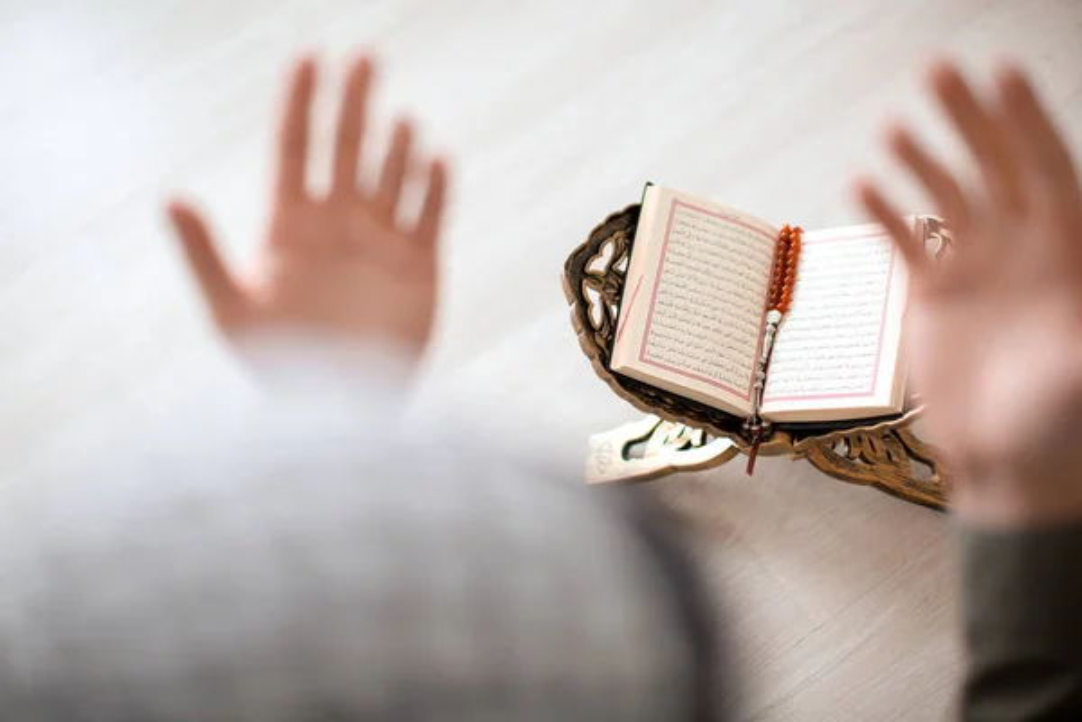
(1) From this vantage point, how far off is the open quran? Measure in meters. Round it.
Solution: About 1.4 m.
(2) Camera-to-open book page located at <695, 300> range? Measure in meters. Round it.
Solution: About 1.4 m.
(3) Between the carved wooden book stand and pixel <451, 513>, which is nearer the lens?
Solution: Pixel <451, 513>.
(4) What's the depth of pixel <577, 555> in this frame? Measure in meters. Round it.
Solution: About 0.7 m.
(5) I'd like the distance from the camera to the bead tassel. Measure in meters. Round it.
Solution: About 1.4 m.
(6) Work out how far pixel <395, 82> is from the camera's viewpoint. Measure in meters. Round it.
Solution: About 1.8 m.
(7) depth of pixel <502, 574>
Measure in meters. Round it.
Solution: About 0.7 m.
